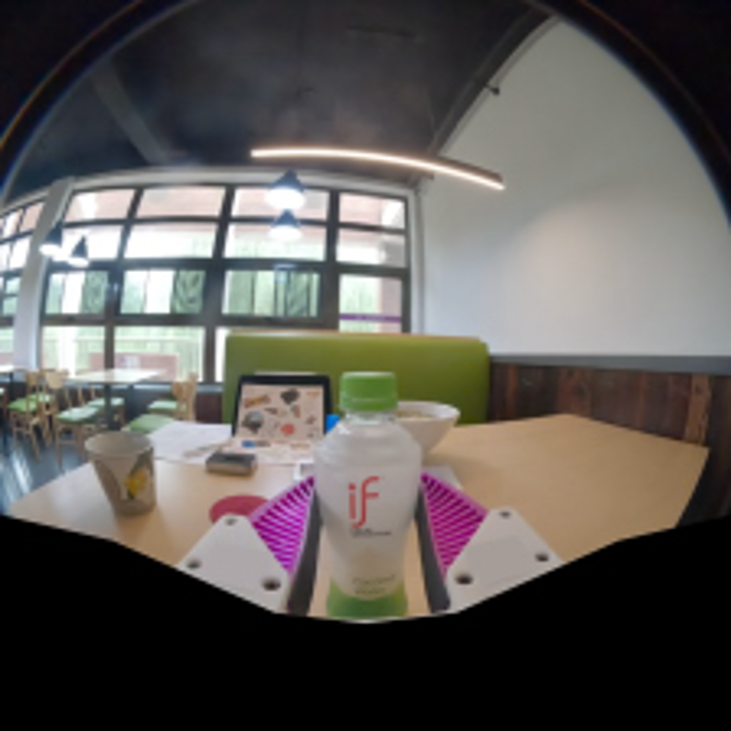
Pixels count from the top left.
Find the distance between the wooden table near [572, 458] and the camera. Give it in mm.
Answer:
about 448 millimeters
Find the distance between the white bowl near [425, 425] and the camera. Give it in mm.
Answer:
about 452 millimeters
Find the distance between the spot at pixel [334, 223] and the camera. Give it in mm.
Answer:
about 3105 millimeters
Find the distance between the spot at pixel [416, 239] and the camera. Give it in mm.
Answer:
about 3162 millimeters
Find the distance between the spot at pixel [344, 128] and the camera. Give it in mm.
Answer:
about 2114 millimeters
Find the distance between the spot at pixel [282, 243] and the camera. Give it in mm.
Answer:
about 2990 millimeters
